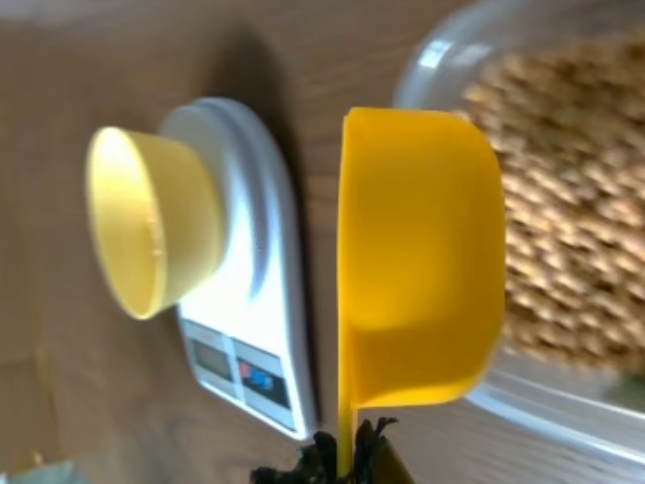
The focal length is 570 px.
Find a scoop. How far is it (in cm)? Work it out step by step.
Pixel: (419, 223)
Opposite edges: (421, 111), (421, 404)
Size in pixels = 404 - 111 = 293 px
Real size ~ 5.6 cm
Distance from the camera = focal length * real size / size in pixels = 570 * 5.6 / 293 = 10.9 cm
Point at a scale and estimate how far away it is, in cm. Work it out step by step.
Pixel: (240, 313)
Opposite edges: (219, 98), (253, 414)
Size in pixels = sqrt((253 - 219)**2 + (414 - 98)**2) = 318 px
Real size ~ 21.7 cm
Distance from the camera = focal length * real size / size in pixels = 570 * 21.7 / 318 = 38.9 cm
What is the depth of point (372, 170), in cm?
10.1
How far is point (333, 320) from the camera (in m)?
0.341
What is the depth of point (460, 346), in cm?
10.2
